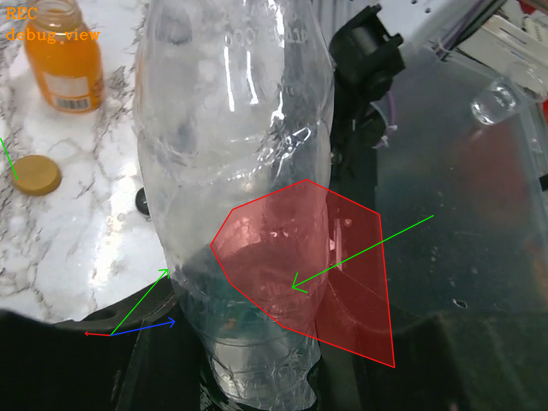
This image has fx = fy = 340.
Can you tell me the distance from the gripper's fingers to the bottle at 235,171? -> 0.080 metres.
